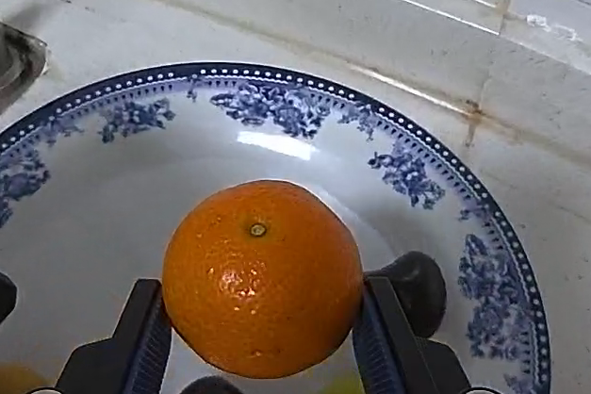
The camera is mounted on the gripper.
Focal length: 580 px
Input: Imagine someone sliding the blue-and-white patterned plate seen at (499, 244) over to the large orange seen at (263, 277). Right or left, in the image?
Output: left
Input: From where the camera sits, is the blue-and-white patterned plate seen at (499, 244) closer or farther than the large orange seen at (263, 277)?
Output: farther
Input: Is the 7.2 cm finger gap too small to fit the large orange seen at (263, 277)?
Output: No.
